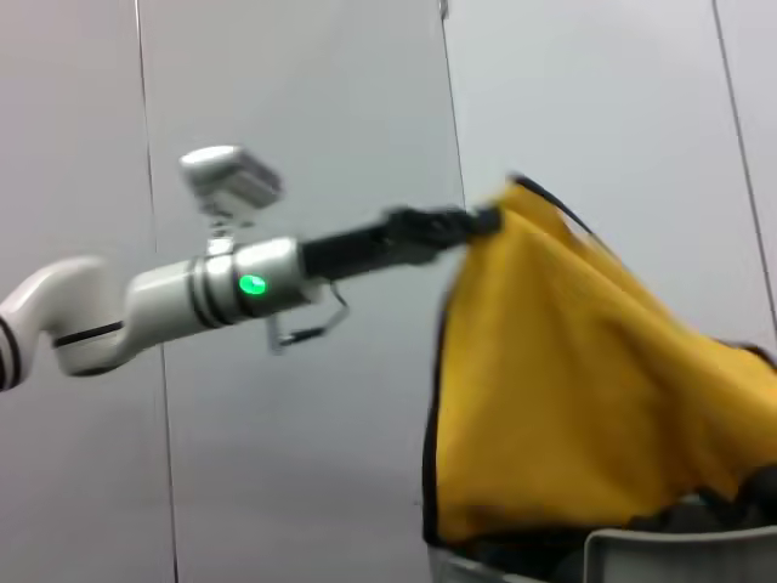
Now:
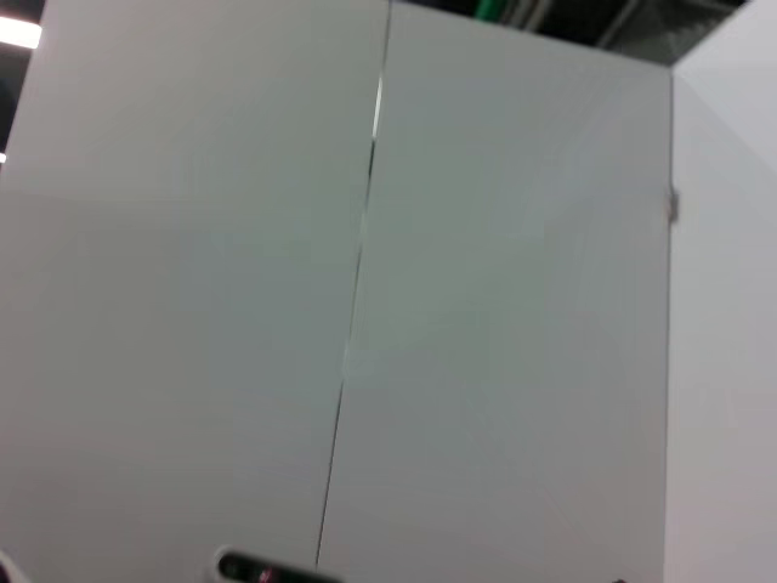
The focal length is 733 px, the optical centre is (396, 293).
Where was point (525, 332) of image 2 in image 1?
[324, 142]
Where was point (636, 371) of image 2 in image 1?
[430, 167]
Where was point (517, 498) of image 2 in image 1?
[344, 296]
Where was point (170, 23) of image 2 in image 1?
out of view
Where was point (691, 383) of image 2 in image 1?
[478, 168]
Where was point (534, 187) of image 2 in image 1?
out of view
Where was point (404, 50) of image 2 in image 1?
out of view
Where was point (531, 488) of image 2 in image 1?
[355, 285]
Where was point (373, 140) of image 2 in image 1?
out of view
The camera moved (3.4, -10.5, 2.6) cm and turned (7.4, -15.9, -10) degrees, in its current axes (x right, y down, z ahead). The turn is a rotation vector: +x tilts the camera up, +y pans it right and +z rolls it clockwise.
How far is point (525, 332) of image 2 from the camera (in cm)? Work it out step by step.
Same point in image 1: (324, 142)
Lens distortion: small
With the camera's turn undone = (324, 142) rotated by (-7.4, 15.9, 10) degrees = (547, 245)
Disparity in y = 245 − 332 = -87 px
Pixels from centre = 245 − 293 = -48 px
Depth = (focal length × move down − pixels from centre × move ahead) / disparity = (733 × (-10.5) − (-48) × 2.6) / (-87) = (-7696.5 − (-124.8)) / (-87) = -7571.7 / (-87) = 87.0 cm
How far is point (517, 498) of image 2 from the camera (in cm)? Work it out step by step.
Same point in image 1: (344, 296)
Lens distortion: small
With the camera's turn undone = (344, 296) rotated by (-7.4, 15.9, 10) degrees = (541, 401)
Disparity in y = 401 − 498 = -97 px
Pixels from centre = 401 − 293 = 108 px
Depth = (focal length × move down − pixels from centre × move ahead) / disparity = (733 × (-10.5) − 108 × 2.6) / (-97) = (-7696.5 − 280.8) / (-97) = -7977.3 / (-97) = 82.2 cm
